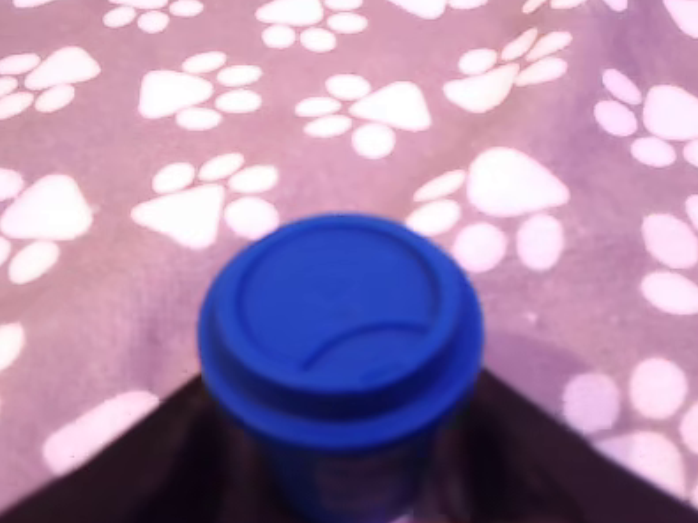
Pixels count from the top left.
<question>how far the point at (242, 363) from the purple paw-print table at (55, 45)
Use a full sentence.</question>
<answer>The purple paw-print table at (55, 45) lies at a distance from the point at (242, 363) of about 0.167 m.</answer>
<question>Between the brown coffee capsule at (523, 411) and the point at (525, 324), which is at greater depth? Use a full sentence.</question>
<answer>I'd need a view that shows the brown coffee capsule, and this one doesn't.</answer>
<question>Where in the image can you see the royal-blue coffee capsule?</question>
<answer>(341, 341)</answer>
